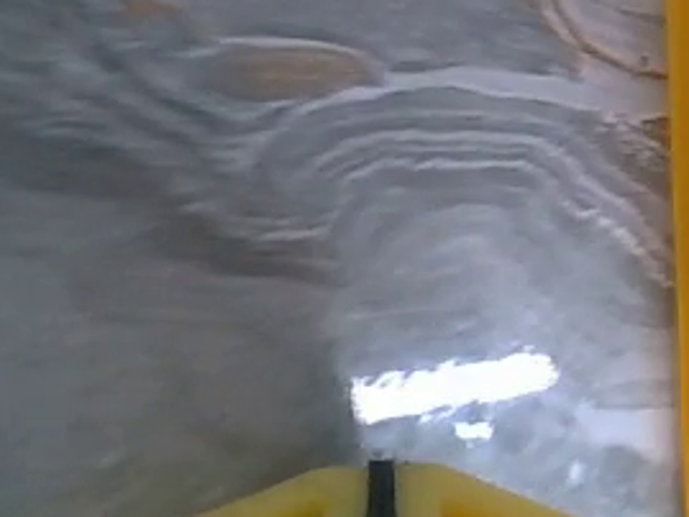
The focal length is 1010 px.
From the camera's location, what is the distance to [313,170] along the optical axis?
0.090 meters

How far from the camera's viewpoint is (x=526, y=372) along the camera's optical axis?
0.349ft

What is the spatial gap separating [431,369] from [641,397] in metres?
0.028

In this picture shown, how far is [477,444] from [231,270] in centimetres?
3.4

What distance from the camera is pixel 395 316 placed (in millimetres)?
98

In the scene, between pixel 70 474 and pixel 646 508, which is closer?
pixel 70 474

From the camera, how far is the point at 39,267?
8.4cm

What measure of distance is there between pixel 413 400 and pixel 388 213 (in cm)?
2.0

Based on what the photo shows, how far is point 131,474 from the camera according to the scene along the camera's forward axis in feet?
0.307

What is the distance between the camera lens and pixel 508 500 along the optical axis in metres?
0.082

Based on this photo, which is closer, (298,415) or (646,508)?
(298,415)

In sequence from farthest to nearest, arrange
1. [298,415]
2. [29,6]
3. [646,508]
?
[646,508], [298,415], [29,6]

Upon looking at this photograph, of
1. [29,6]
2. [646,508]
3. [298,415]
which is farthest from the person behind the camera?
[646,508]

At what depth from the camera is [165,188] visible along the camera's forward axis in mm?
85

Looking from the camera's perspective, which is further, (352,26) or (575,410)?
(575,410)

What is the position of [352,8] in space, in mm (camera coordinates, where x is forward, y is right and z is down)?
(86, 1, -22)

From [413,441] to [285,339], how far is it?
1.9cm

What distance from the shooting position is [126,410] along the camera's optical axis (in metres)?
0.091

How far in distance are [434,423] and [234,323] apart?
2.5cm

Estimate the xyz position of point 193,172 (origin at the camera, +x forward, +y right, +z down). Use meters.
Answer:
(0.086, -0.013, -0.007)

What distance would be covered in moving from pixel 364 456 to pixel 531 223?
0.028 meters

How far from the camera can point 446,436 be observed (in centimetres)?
10.5

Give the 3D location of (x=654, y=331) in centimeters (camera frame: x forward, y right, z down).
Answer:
(11.1, 3.4, 0.8)
